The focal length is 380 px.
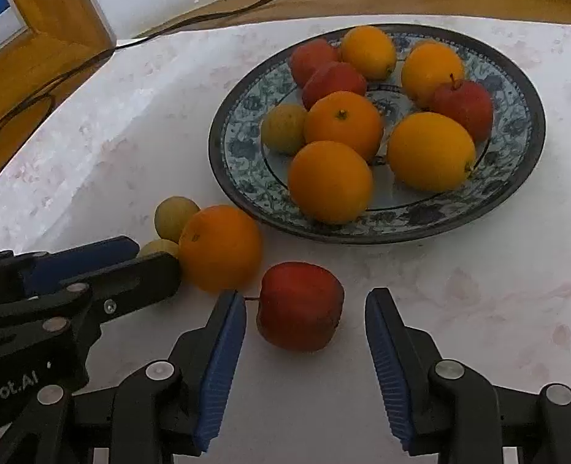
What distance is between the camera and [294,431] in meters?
0.12

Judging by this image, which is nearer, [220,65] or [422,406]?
[422,406]

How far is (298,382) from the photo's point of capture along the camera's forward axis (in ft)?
0.43

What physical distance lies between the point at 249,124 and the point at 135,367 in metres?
0.14

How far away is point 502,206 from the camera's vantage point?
0.14 metres

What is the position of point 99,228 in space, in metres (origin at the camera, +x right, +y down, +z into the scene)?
(-0.112, -0.001, 0.209)

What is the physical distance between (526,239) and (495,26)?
19.8cm

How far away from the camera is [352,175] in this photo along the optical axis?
0.14m

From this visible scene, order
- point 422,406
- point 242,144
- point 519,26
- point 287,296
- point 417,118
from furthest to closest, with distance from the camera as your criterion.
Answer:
point 519,26, point 242,144, point 417,118, point 287,296, point 422,406

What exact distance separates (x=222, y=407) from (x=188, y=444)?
0.02 m

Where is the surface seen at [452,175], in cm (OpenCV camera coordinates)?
(6.5, -2.1, 13.6)

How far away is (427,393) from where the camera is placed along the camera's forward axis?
73 millimetres

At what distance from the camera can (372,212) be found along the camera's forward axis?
15.7 centimetres

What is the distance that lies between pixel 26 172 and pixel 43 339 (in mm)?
288

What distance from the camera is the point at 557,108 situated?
6.48 inches

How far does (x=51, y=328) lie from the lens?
3.25 inches

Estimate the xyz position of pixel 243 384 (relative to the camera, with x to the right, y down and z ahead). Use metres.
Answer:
(-0.016, 0.058, 0.136)

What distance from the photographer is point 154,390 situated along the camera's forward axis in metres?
0.07

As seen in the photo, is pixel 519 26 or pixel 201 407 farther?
pixel 519 26

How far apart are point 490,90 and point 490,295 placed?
120mm

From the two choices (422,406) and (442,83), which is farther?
(442,83)

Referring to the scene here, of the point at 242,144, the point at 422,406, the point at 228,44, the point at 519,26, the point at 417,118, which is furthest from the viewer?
the point at 228,44

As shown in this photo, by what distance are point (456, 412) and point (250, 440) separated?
3.32 inches
